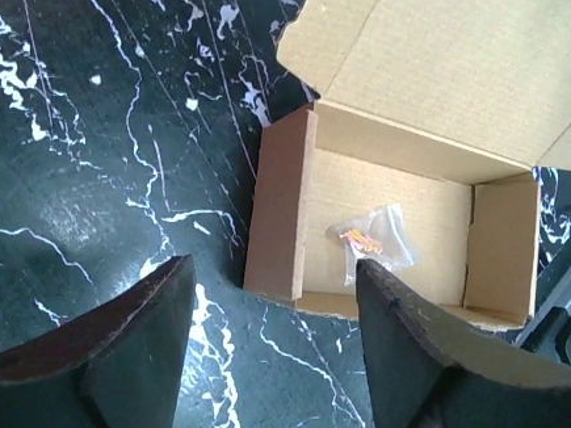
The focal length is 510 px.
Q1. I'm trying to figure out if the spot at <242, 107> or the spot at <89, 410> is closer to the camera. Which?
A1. the spot at <89, 410>

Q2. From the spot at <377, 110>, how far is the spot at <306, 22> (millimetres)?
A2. 76 mm

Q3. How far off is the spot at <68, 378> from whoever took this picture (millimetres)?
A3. 64 mm

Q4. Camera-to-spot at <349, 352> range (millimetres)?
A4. 316 mm

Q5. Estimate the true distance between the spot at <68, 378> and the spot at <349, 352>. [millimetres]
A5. 269 mm

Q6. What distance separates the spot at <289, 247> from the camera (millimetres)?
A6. 240 mm

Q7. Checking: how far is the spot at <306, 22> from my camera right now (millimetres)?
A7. 201 mm

